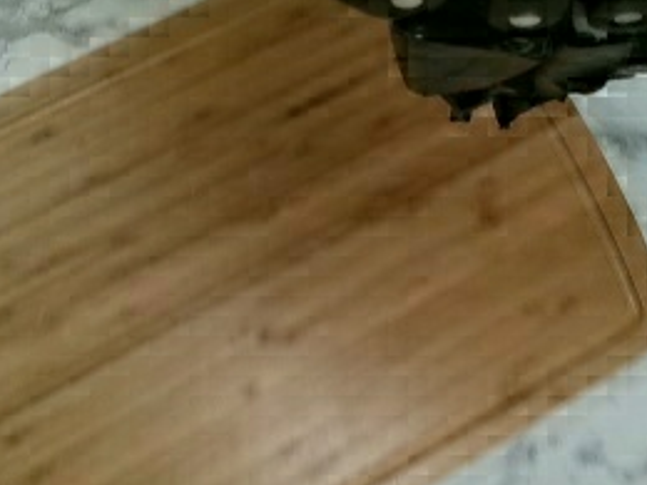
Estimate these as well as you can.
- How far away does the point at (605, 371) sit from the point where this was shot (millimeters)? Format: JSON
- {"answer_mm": 423}
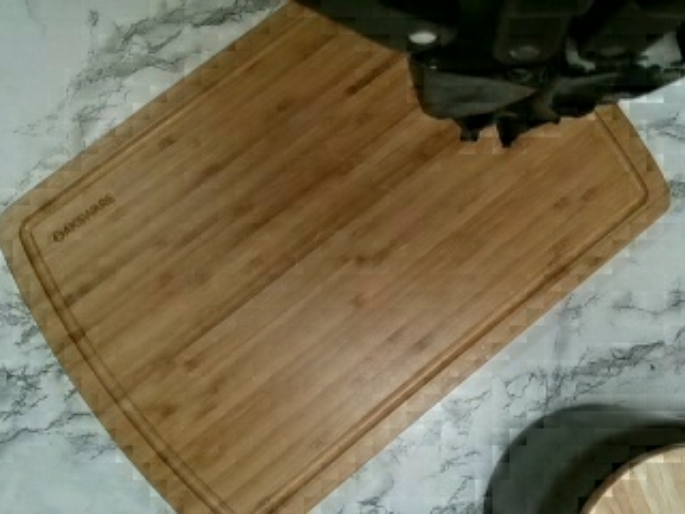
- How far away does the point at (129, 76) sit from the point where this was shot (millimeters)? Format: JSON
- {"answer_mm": 511}
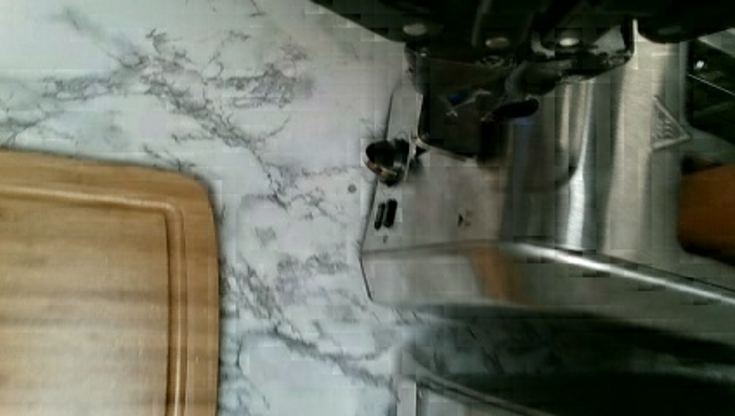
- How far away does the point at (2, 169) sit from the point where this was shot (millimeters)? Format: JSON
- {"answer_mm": 274}
